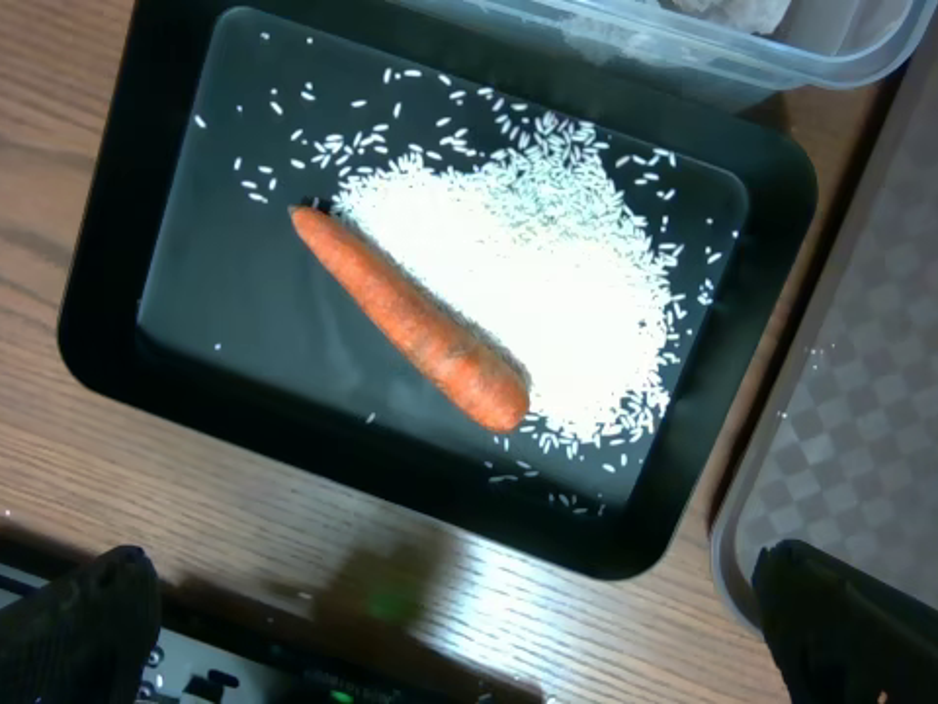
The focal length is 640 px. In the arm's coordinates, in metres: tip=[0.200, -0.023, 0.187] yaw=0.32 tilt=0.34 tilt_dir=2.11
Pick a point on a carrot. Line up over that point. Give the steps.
Carrot: pixel (479, 382)
Going straight down, the gripper lands at: (480, 382)
Offset right in the image ~ 0.000 m
Offset up in the image ~ 0.000 m
Image right, in the arm's axes = (cos(yaw), sin(yaw)) = (cos(0.32), sin(0.32)) = (0.949, 0.315)
Image up, in the arm's axes = (-sin(yaw), cos(yaw)) = (-0.315, 0.949)
Move = offset right * image right + offset up * image up = 0.000 * (0.949, 0.315) + 0.000 * (-0.315, 0.949) = (0.000, 0.000) m
Target = tip + move = (0.200, -0.023) + (0.000, 0.000) = (0.200, -0.023) m
Length of the move = sqrt(0.000**2 + 0.000**2) = 0.000 m
Lined up before moving (within 0.02 m)? 0.000 < 0.02, so yes
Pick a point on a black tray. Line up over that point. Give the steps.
Black tray: pixel (194, 321)
Going straight down, the gripper lands at: (480, 382)
Offset right in the image ~ -0.136 m
Offset up in the image ~ 0.021 m
Image right, in the arm's axes = (cos(yaw), sin(yaw)) = (cos(0.32), sin(0.32)) = (0.949, 0.315)
Image up, in the arm's axes = (-sin(yaw), cos(yaw)) = (-0.315, 0.949)
Move = offset right * image right + offset up * image up = -0.136 * (0.949, 0.315) + 0.021 * (-0.315, 0.949) = (-0.136, -0.023) m
Target = tip + move = (0.200, -0.023) + (-0.136, -0.023) = (0.064, -0.046) m
Length of the move = sqrt((-0.136)**2 + (-0.023)**2) = 0.138 m
Lined up before moving (within 0.02 m)? 0.138 >= 0.02, so no
